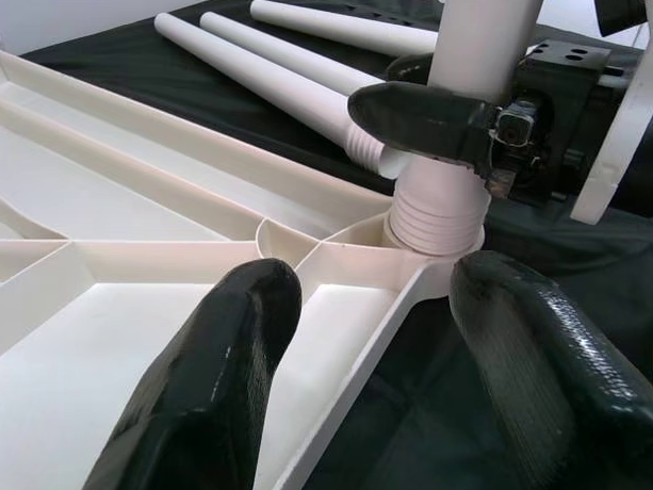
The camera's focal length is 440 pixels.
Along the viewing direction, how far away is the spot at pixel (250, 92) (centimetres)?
37.5cm
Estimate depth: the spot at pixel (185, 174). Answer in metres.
0.284m
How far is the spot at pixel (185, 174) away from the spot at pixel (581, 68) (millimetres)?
231mm
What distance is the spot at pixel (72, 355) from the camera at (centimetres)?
18.9cm
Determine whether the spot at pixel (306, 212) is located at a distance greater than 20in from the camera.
No
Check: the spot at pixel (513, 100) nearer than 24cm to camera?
Yes
